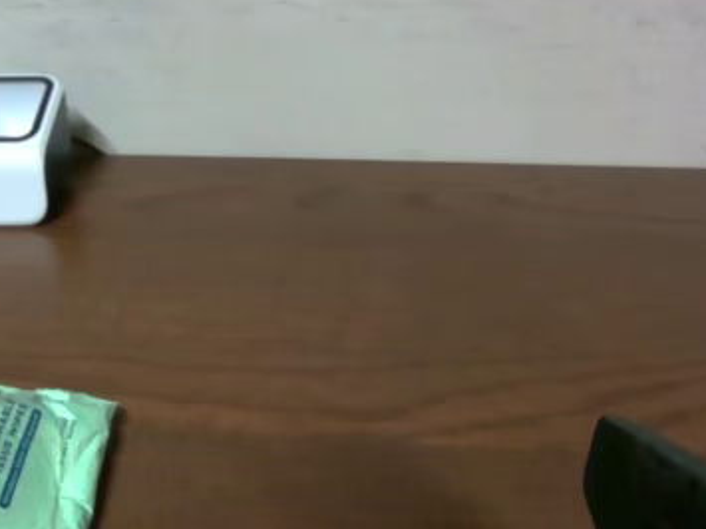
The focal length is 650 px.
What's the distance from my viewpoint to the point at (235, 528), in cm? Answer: Approximately 27.0 cm.
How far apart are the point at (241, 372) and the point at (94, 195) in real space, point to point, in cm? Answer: My estimate is 25.7 cm.
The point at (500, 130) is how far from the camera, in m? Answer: I'd say 0.610 m.
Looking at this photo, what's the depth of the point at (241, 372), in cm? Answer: It's roughly 35.0 cm from the lens.
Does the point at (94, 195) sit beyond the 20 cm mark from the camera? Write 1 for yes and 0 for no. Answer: 1
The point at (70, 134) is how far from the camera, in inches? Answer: Estimated at 20.8 in.
